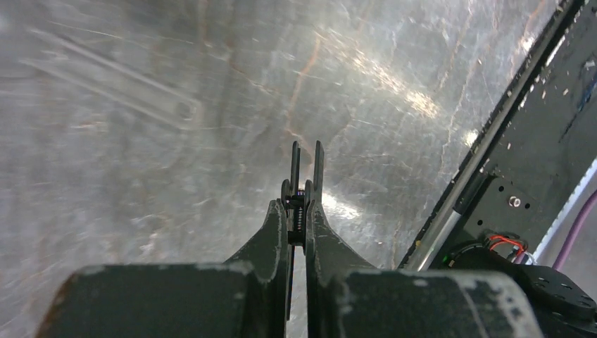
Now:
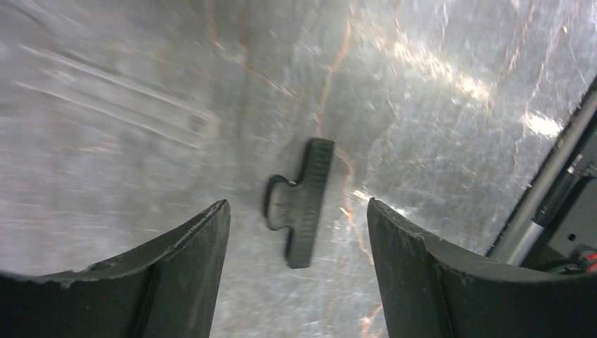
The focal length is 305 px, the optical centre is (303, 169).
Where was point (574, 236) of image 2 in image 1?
[481, 221]
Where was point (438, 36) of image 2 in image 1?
[388, 56]
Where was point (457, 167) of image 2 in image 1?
[398, 162]
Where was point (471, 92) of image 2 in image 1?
[411, 103]
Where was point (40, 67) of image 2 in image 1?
[37, 46]
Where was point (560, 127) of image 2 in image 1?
[475, 136]
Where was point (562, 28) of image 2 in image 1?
[478, 60]
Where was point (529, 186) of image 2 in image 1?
[451, 181]
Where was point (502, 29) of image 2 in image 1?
[435, 56]
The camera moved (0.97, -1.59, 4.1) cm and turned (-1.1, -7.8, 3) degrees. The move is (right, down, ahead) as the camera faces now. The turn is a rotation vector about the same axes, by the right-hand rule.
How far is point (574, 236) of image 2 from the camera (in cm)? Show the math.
In image 1: (481, 221)
Lens distortion: small
Corrected for the turn = (481, 221) rotated by (1.1, 7.8, -3) degrees = (544, 208)
Parallax in x = 544 − 574 = -30 px
Pixels from centre = 544 − 303 = 241 px
Depth = (focal length × move right − pixels from centre × move ahead) ÷ parallax = (305 × 0.97 − 241 × 4.1) ÷ (-30) = (295.85 − 988.1) ÷ (-30) = -692.25 ÷ (-30) = 23.1 cm
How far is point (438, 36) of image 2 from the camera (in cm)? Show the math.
In image 1: (388, 56)
Lens distortion: small
Corrected for the turn = (388, 56) rotated by (1.1, 7.8, -3) degrees = (429, 38)
Parallax in x = 429 − 438 = -9 px, too small to triangulate
Estimated depth ≈ 21.4 cm
